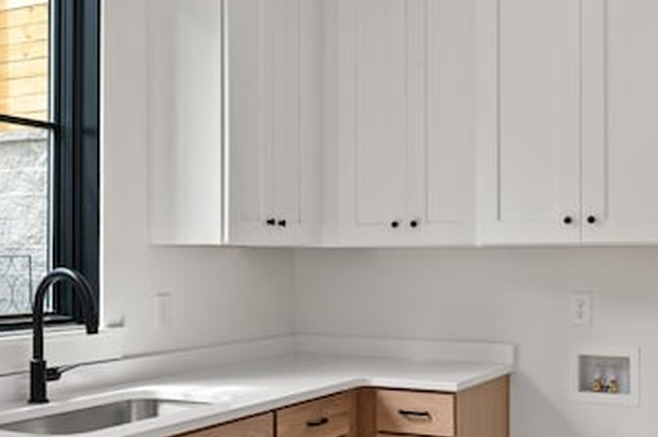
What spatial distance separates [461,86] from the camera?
337cm

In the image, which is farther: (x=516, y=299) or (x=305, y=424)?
(x=516, y=299)

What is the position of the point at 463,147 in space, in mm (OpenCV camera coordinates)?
(464, -245, 3366)

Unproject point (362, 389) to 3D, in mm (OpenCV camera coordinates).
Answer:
(109, 560, 3167)

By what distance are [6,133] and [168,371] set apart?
3.06 feet

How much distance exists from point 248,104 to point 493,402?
132 cm

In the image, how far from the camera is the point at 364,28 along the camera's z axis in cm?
355

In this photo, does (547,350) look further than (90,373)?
Yes

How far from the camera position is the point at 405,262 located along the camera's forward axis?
12.3 feet

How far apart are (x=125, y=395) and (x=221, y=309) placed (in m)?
0.81

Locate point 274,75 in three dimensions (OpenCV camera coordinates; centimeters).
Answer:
(-19, -48, 332)

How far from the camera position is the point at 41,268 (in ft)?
9.57

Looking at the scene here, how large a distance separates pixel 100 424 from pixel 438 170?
144 centimetres

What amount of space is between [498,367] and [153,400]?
50.0 inches

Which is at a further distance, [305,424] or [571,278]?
[571,278]

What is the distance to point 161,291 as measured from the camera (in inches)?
127

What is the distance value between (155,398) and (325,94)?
137cm

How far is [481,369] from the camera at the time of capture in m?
3.35

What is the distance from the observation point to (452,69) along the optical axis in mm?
3388

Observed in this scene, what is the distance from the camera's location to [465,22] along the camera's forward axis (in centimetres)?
337

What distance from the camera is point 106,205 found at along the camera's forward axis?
3.00 m
